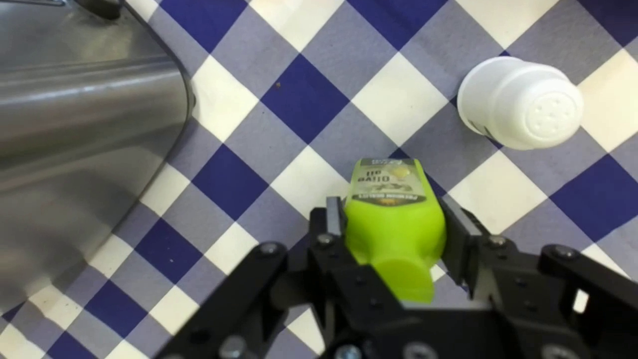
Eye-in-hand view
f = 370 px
**Question:** Estimate the white cup's real width, not how big it looks in the image. (Unit: millimetres)
**Answer:** 39 mm

